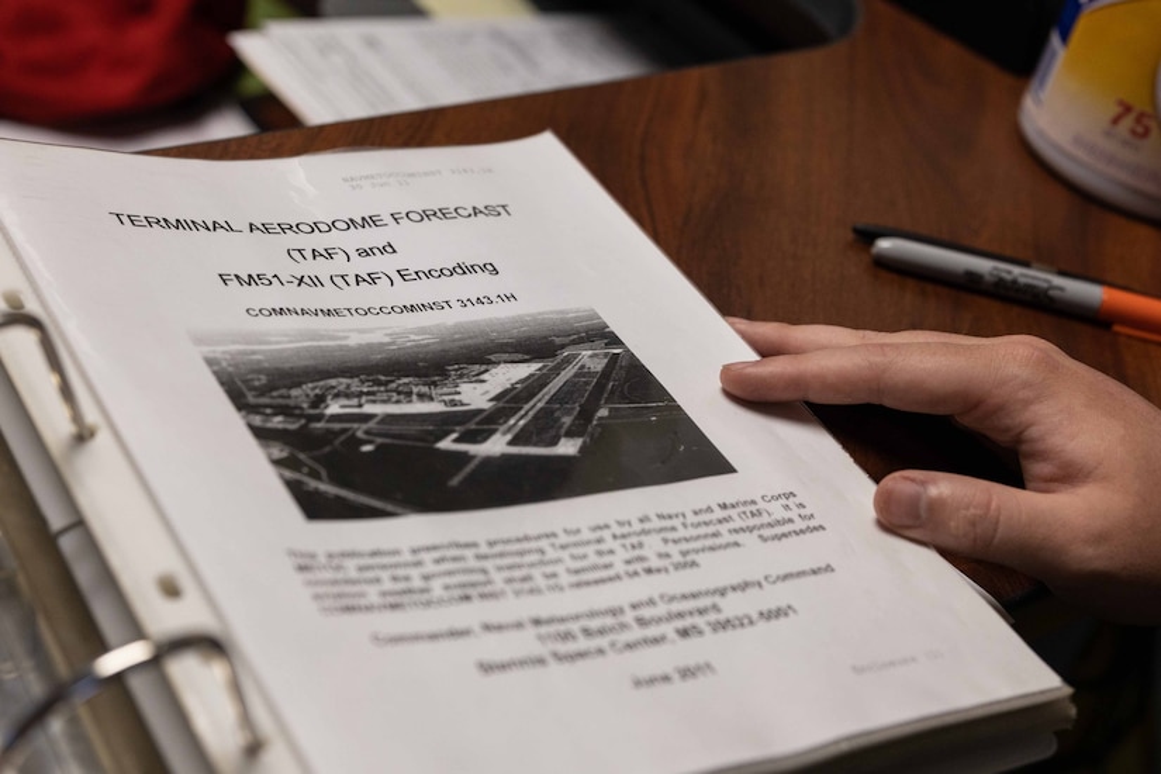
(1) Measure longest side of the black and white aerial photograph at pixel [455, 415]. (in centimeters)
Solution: 14.5
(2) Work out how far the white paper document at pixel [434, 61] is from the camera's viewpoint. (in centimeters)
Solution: 86.4
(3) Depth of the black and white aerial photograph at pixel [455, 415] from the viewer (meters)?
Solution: 0.514
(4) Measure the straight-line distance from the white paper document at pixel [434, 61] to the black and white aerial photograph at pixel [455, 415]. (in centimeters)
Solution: 39.1
